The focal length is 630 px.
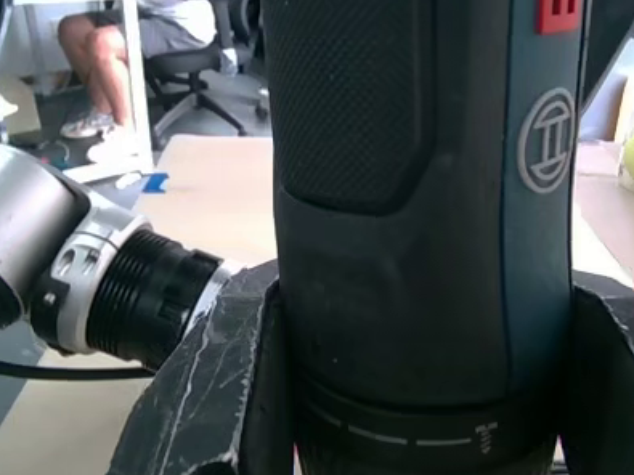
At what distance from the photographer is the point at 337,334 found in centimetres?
7.3

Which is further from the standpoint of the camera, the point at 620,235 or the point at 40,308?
the point at 620,235

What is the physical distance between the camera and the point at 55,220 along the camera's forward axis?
0.912ft

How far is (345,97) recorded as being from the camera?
6.3cm

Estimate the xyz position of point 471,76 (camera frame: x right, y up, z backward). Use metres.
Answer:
(0.015, 0.016, -0.058)

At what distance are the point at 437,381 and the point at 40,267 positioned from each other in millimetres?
238

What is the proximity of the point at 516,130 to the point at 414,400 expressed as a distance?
0.033 meters

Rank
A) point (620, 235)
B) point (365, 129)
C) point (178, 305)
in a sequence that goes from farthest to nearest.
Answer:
point (620, 235) → point (178, 305) → point (365, 129)

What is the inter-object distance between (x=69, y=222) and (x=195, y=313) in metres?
0.069

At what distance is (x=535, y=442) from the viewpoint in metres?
0.078

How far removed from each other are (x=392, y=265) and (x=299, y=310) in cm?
1.5

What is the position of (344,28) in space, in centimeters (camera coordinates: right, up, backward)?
(0.3, 2.1, -6.1)

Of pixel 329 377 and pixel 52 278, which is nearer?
pixel 329 377

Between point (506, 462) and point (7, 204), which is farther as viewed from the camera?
point (7, 204)

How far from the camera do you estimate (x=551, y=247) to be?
69 millimetres

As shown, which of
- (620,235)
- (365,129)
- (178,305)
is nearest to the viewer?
(365,129)

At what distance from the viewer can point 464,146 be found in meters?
0.060

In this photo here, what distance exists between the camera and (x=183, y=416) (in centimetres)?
6.3

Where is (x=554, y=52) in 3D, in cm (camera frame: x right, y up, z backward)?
(2.4, 1.9, -6.1)

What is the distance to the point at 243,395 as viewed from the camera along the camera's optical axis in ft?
0.208

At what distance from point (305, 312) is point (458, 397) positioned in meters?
0.020

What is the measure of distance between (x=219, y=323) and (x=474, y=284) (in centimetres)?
2.9

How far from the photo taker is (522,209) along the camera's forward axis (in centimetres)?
6.5
